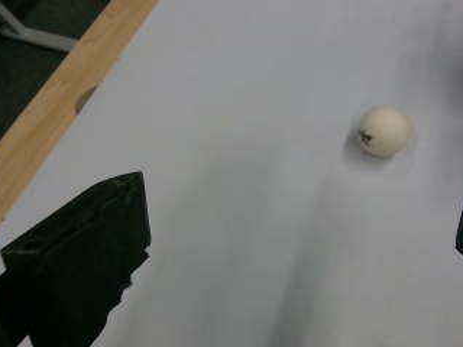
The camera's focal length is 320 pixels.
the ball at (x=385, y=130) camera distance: 23 cm
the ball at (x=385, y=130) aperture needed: 4 cm
